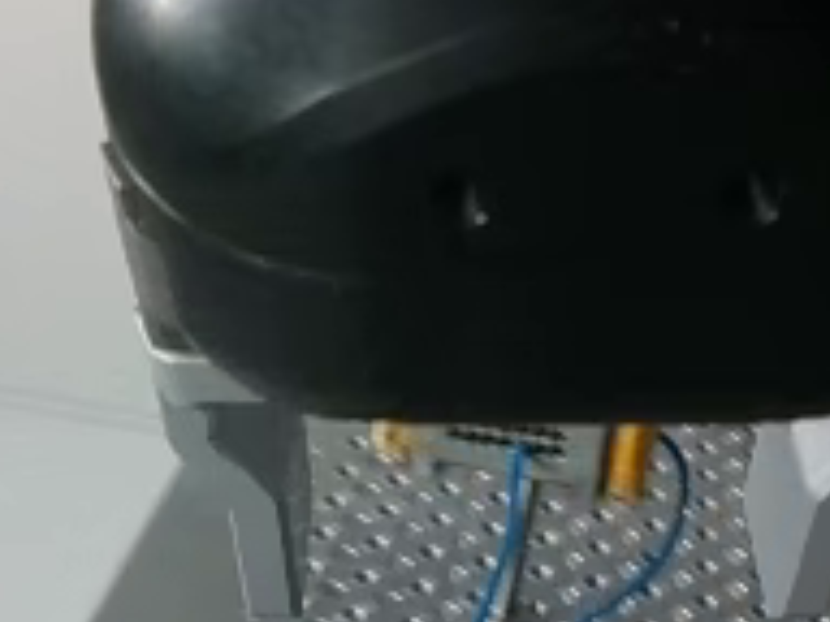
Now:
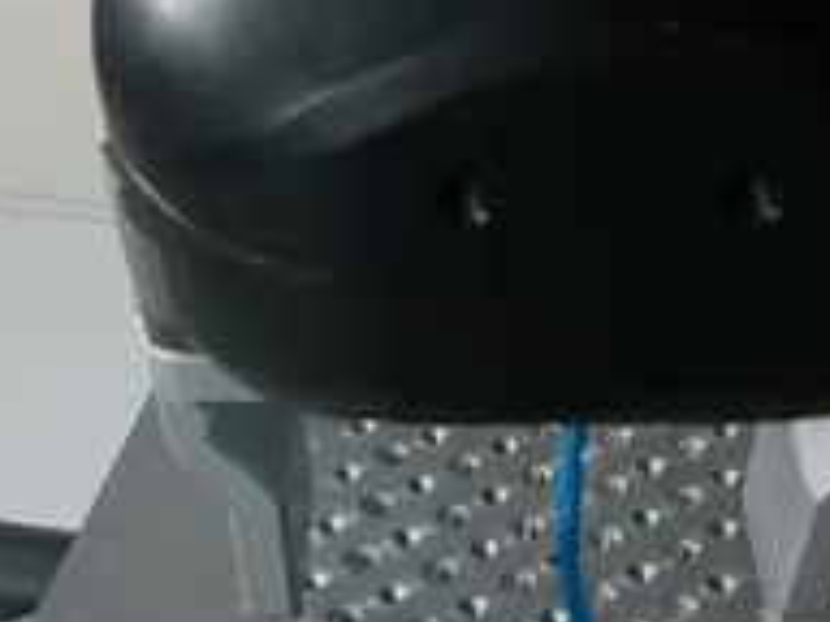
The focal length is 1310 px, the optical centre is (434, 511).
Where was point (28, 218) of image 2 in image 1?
out of view
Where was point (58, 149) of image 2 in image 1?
[3, 344]
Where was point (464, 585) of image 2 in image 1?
out of view
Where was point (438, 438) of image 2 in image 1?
out of view
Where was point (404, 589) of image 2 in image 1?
out of view
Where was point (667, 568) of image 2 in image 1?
out of view
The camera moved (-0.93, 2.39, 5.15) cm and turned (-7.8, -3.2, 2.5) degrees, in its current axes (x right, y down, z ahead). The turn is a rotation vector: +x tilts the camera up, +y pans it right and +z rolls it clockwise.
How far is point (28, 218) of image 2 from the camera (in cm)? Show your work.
Match in image 1: out of view, so can't triangulate
Estimated depth ≈ 164.0 cm
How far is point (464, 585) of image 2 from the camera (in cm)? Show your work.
Match in image 1: out of view, so can't triangulate
Estimated depth ≈ 32.6 cm
